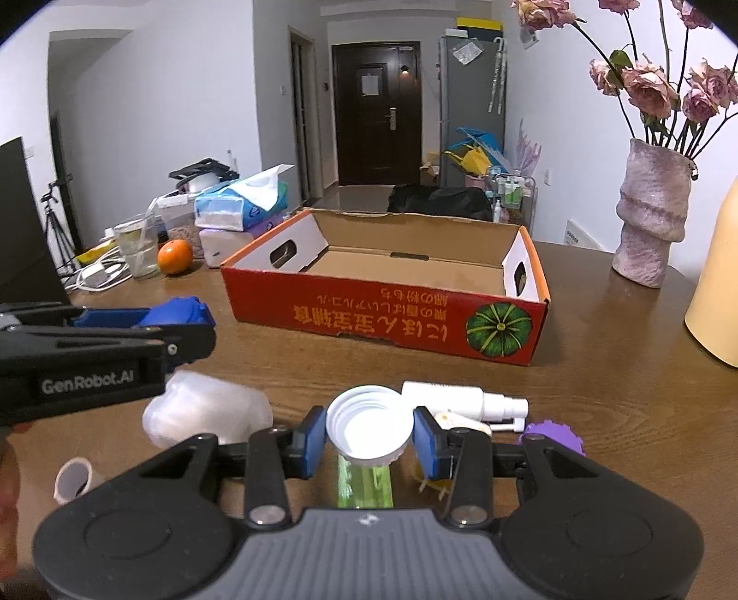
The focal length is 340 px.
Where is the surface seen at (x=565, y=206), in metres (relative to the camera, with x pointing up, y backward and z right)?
(0.590, -1.333, 0.908)

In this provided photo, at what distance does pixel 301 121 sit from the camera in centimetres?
322.3

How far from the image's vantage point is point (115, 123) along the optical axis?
2.172m

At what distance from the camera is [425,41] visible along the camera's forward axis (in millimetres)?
3180

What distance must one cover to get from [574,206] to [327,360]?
1.429 m

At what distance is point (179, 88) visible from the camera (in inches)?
79.81

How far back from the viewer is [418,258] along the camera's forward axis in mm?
505

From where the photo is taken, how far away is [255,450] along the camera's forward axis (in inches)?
3.26

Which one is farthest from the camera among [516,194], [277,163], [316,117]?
[316,117]

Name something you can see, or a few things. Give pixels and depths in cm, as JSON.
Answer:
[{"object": "white lid", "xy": [369, 423], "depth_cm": 14.2}]

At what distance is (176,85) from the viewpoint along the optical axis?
2002 mm

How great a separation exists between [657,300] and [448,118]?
2.671m

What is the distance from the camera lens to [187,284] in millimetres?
477

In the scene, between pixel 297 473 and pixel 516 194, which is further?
pixel 516 194

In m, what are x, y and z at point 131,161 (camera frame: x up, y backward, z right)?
(1.657, -2.410, -2.304)

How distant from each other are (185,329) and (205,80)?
9.999 ft

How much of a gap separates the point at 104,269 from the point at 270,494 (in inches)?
27.06

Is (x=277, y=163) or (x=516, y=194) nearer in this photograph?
(x=516, y=194)
